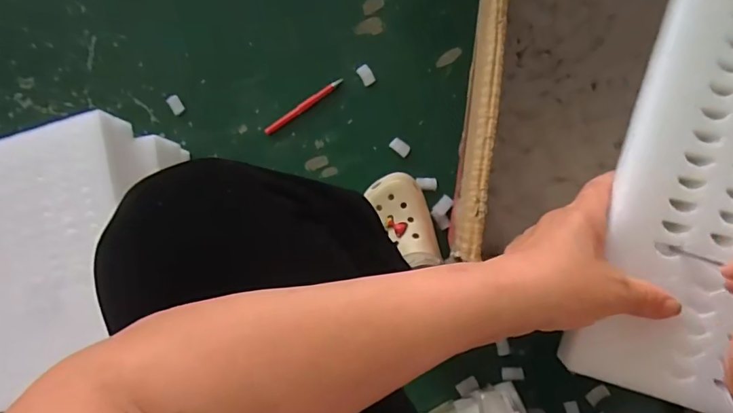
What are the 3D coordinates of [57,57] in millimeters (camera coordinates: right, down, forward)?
(-502, -242, 774)

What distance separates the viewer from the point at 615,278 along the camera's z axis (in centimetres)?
27.9

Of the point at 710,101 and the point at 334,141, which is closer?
the point at 710,101

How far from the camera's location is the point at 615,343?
32.0 centimetres

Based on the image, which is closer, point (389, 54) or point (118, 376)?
point (118, 376)

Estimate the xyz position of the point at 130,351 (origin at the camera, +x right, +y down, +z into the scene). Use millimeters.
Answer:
(-108, 66, 217)

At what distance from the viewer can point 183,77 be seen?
2.427 feet

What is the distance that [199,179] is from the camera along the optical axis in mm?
344

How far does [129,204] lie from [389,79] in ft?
1.54

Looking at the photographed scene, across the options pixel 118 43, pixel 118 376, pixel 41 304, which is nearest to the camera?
pixel 118 376

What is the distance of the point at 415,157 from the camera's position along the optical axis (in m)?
0.69

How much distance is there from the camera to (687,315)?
0.31 metres

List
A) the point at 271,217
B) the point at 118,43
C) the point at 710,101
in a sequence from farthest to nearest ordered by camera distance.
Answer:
the point at 118,43 > the point at 271,217 > the point at 710,101

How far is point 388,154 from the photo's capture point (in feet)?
2.27

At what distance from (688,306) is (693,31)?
0.17 m

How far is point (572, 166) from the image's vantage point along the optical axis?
1.724 ft

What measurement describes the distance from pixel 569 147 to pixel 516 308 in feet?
1.09

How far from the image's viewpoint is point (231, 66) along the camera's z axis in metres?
0.72

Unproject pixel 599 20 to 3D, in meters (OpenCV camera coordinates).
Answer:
(0.298, -0.237, 0.609)

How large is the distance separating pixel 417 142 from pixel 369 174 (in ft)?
0.28

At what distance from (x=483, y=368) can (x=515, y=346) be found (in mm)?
54

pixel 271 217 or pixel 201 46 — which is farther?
pixel 201 46

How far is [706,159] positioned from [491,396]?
0.34m
